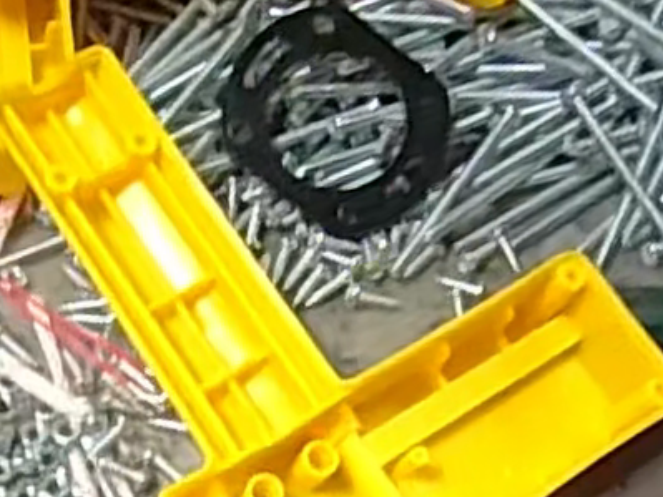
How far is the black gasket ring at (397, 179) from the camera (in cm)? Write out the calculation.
Edges: (243, 49), (429, 192)
True size ≈ 6.1 cm
Apparent size = √((429 - 243)² + (192 - 49)²) = 235 px
Focal length ≈ 1110 px
Distance from the camera = focal length × true size / apparent size = 1110 × 6.1 / 235 = 28.8 cm
